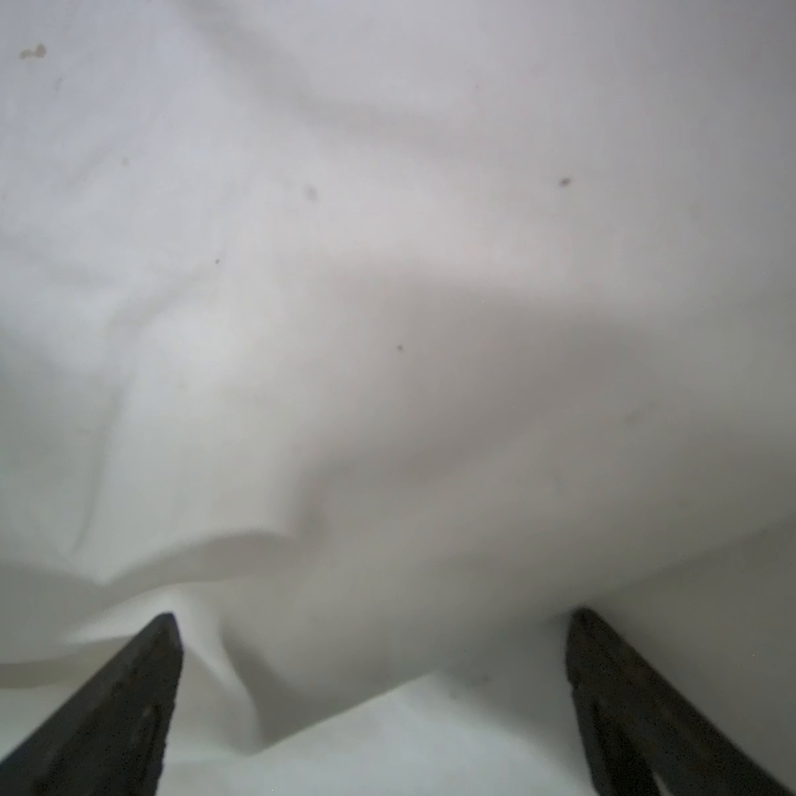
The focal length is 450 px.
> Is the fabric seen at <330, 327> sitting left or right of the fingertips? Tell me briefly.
Compared with the jaws, the fabric seen at <330, 327> is off to the left.
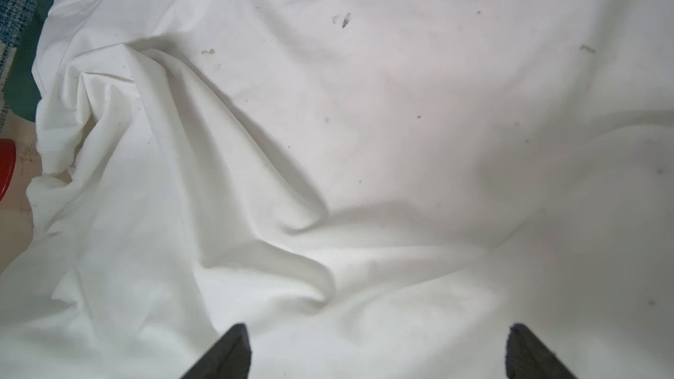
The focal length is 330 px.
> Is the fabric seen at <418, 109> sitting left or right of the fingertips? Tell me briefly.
Compared with the jaws, the fabric seen at <418, 109> is off to the right.
